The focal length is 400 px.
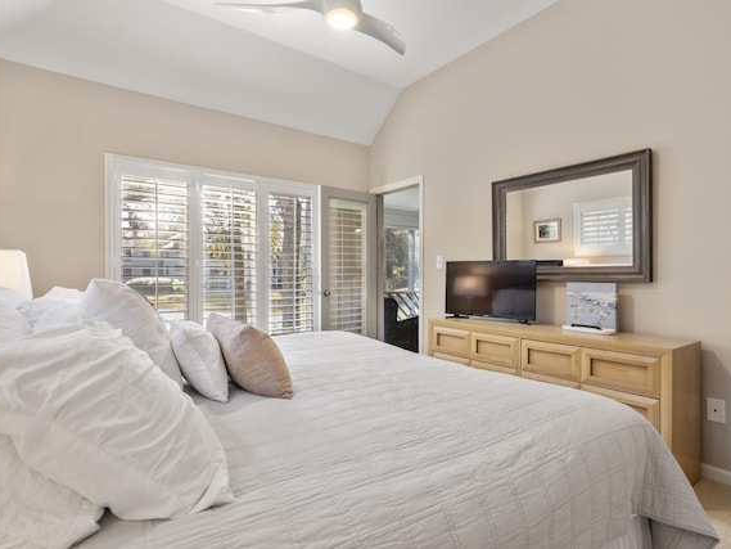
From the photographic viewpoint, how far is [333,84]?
4.04 meters

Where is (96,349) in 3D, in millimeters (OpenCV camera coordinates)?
(-594, 165, 908)

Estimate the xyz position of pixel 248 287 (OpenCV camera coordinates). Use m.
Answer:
(-1.13, 0.12, 3.94)

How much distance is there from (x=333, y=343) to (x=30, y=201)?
2494mm

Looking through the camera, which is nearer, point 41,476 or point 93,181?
point 41,476

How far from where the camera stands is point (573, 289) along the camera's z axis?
2785mm

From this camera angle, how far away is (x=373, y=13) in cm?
307

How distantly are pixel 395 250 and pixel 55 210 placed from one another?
4871 mm

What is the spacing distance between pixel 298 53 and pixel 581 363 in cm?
343

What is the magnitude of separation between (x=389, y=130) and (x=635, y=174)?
2.70m

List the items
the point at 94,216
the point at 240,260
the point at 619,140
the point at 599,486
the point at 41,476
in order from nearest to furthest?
the point at 41,476, the point at 599,486, the point at 619,140, the point at 94,216, the point at 240,260

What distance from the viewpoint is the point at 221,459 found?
0.94 meters

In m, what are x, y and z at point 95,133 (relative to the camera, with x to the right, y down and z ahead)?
(-2.13, -1.12, 3.25)

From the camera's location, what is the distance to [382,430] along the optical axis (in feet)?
3.94

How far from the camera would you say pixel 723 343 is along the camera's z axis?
2.22m

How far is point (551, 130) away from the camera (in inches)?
120

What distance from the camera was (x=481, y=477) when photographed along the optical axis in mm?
969

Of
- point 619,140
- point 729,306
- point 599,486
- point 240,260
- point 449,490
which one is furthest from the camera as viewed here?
point 240,260

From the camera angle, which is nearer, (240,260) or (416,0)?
(416,0)

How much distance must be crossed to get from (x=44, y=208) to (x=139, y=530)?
10.4 ft

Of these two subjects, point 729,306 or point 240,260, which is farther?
point 240,260

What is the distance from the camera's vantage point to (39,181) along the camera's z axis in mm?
3025

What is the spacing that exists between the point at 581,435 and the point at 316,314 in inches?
134
